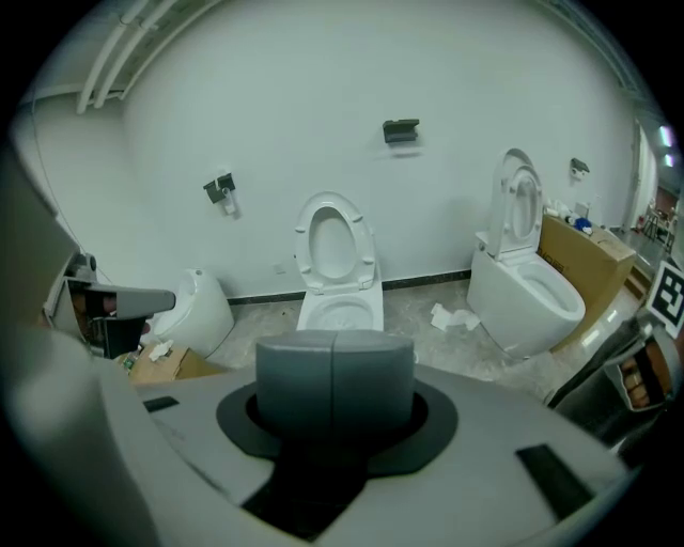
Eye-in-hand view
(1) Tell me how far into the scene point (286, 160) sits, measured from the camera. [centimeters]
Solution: Along the camera's viewing axis, point (286, 160) is 78.0 centimeters out.
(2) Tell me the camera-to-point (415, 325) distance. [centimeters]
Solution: In this image, the depth of point (415, 325) is roughly 94.5 centimeters.
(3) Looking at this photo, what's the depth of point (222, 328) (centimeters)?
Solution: The range from the camera to point (222, 328) is 111.6 centimeters.
